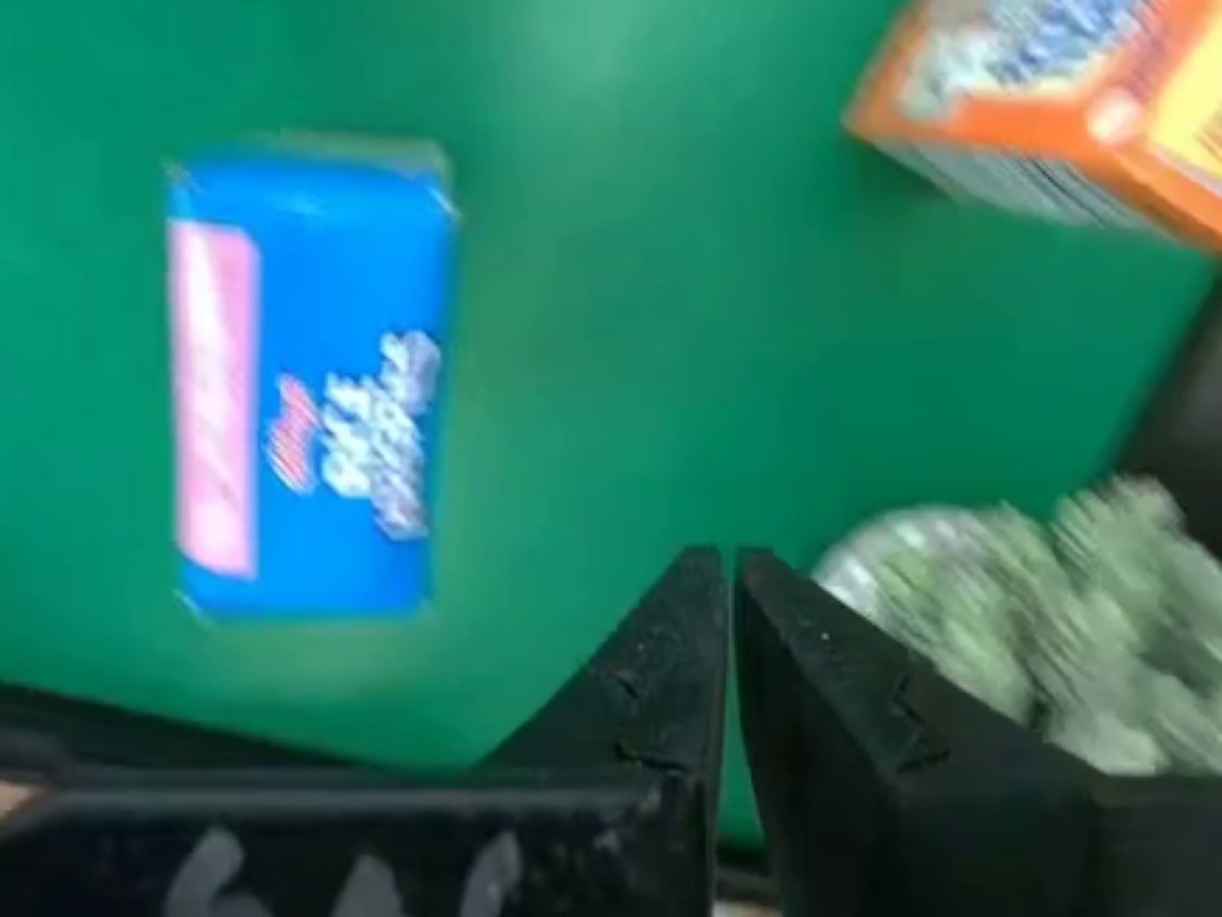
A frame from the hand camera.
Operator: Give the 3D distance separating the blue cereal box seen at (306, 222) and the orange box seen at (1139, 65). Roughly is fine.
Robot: 14 centimeters
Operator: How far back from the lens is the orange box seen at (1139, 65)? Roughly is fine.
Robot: 16 centimeters
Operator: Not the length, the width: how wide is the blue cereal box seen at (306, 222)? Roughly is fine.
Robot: 4 centimeters
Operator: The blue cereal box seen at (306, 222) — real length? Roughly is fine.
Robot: 7 centimeters
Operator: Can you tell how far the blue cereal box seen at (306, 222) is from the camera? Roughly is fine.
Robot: 13 centimeters
